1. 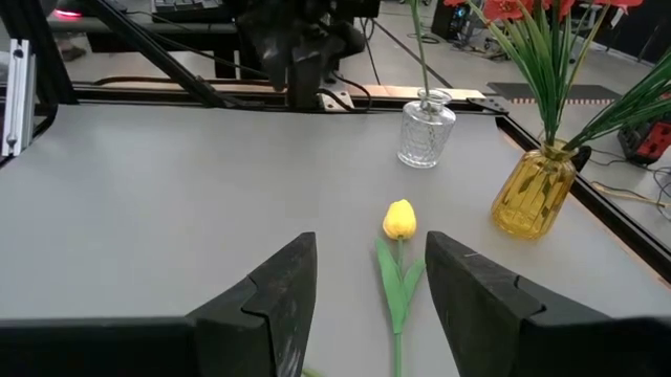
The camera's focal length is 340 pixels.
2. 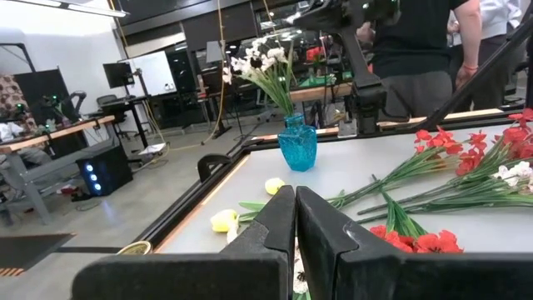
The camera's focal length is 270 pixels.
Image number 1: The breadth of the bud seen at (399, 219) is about 33 mm.
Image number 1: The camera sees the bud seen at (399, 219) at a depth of 361 mm.
